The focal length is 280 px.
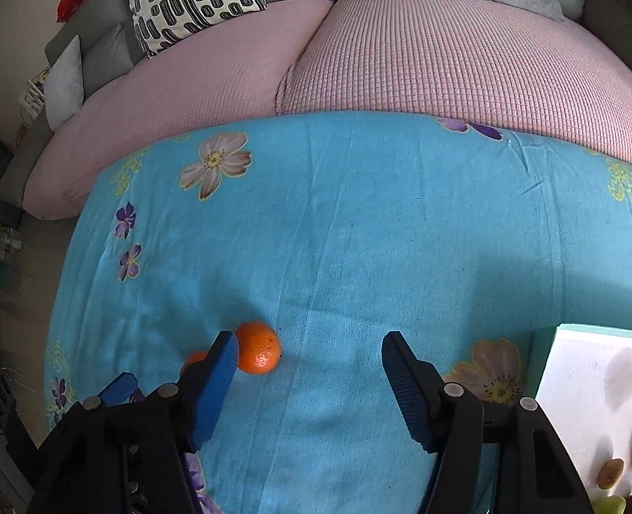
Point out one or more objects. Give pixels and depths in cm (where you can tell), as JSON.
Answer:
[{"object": "blue cloth", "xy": [354, 235], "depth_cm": 19.4}, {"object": "white tray", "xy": [597, 387]}]

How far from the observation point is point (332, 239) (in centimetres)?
19.7

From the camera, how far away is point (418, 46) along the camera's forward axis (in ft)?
0.83

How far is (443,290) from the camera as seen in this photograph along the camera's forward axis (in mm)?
166

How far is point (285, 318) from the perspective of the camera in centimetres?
18.9

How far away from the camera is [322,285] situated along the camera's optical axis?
0.620 feet

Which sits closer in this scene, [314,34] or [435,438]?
[435,438]

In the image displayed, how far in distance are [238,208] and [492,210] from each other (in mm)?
206

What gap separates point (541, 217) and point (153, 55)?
0.90 meters

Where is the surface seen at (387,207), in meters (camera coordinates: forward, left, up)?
(0.194, -0.052, 0.036)

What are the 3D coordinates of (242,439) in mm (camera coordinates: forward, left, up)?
(164, 53, -132)

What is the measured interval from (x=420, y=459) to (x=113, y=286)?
13.01 inches

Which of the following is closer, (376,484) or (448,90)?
(376,484)

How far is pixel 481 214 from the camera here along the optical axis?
172mm

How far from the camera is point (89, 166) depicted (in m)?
0.47

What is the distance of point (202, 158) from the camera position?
26.7 centimetres

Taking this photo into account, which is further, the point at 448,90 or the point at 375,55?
the point at 375,55

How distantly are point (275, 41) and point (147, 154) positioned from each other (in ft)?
0.99
